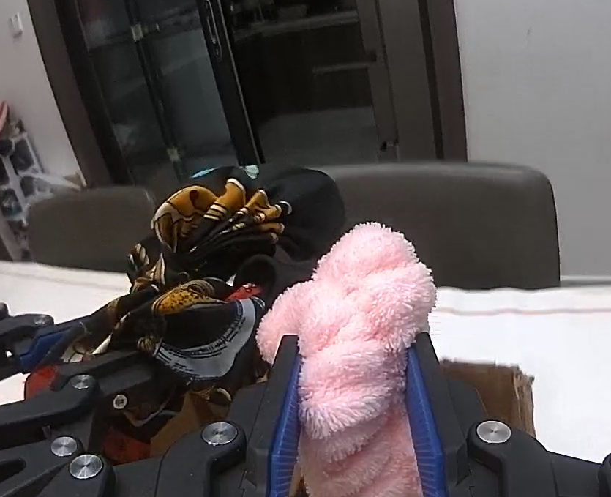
Operator: What's the range from the camera to the scarf at (x=201, y=296), in cm? Just the number.
Robot: 13.6
Operator: What is the distance between the fluffy pink towel at (x=358, y=355) and the scarf at (x=201, y=296), measured point to point, in cm? Just the number.
Robot: 5.6
Operator: Is the box at (x=494, y=380) or is the fluffy pink towel at (x=358, y=355) the farther one from the camera?
Robot: box
Operator: how far between the point at (x=67, y=79) and the box at (x=494, y=380)
Give it in cm. Just the number.
Robot: 191.4
